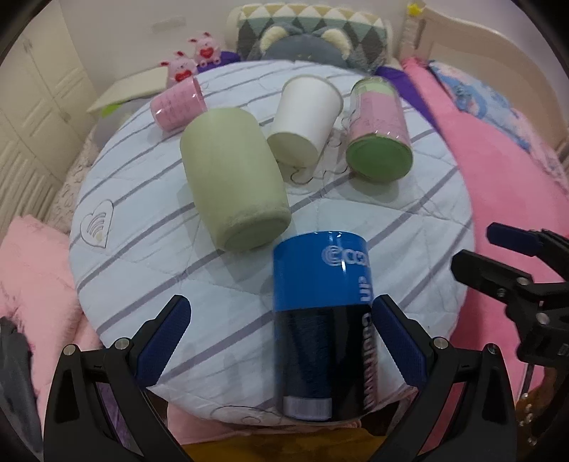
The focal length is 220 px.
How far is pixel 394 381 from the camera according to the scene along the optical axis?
132 millimetres

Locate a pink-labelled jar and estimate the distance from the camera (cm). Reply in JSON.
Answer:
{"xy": [379, 132], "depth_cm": 15.9}

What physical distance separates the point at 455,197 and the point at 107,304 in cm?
39.8

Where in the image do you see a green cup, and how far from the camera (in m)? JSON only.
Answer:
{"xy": [231, 178], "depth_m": 0.139}

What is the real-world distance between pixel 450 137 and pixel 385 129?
0.566 m

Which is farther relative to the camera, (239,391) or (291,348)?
(239,391)

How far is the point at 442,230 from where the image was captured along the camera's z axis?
0.180 meters

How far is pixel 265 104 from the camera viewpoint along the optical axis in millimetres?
271

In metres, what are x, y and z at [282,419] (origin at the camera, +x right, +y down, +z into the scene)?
(0.002, 0.144, 0.125)

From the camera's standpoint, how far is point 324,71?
12.60 inches

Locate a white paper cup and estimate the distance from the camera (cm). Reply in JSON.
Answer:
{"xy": [302, 121], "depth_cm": 17.9}

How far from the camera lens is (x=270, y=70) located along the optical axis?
1.060 feet

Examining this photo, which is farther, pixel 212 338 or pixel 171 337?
pixel 212 338

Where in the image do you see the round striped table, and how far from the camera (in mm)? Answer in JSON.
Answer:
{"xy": [409, 220], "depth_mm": 187}

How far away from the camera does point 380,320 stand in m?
0.099

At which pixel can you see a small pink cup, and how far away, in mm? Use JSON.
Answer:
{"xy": [178, 105], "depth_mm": 223}

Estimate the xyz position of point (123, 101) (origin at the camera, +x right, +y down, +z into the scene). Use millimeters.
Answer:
(-886, -751, 830)

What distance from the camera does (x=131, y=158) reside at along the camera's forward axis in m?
0.238

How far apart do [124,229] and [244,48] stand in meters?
0.966

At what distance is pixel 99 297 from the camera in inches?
6.31

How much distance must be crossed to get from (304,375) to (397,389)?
0.107 m

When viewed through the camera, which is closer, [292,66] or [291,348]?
[291,348]
